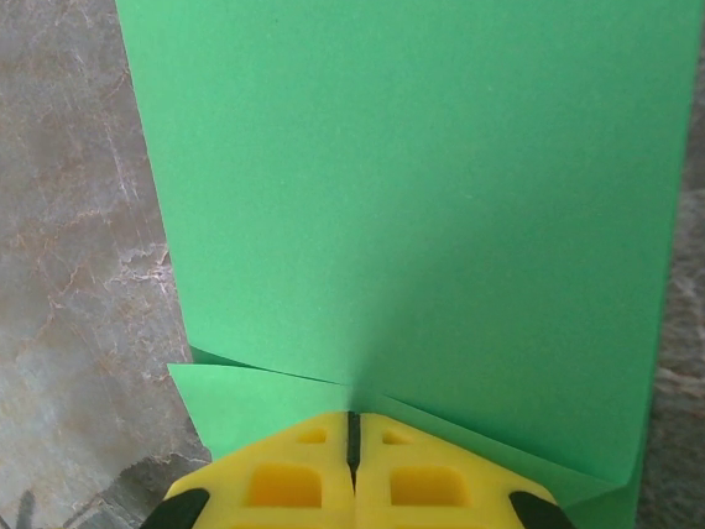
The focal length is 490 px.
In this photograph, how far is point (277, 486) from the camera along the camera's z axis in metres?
0.073

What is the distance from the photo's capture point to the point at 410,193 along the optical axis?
0.242 feet

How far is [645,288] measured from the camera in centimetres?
5.7

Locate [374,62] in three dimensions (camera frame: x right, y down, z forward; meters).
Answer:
(0.003, -0.030, 0.071)

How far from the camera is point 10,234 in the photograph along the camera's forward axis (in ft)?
0.641

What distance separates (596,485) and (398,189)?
0.051m

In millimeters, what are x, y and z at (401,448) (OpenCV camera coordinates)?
(8, 29, 76)

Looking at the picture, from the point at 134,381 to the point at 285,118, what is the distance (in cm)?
11.2

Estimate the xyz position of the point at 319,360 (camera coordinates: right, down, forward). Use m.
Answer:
(-0.006, 0.019, 0.096)

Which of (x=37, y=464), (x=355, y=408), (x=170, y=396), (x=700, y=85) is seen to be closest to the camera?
(x=700, y=85)

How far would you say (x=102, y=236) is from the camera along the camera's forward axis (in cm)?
14.4

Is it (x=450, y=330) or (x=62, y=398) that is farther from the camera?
(x=62, y=398)

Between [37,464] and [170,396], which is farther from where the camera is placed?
[37,464]

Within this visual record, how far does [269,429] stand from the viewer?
0.376 feet

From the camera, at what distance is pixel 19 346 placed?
0.230 m

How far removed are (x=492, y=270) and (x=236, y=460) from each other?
47 millimetres

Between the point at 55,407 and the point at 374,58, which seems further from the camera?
the point at 55,407

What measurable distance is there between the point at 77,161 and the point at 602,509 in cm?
15.2

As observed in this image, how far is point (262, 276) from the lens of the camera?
0.100m

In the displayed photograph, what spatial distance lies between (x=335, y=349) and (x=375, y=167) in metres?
0.036

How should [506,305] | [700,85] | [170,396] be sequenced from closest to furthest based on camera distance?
[700,85] < [506,305] < [170,396]

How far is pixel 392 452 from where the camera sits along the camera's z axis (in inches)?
2.91

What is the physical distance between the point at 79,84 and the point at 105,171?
24 mm
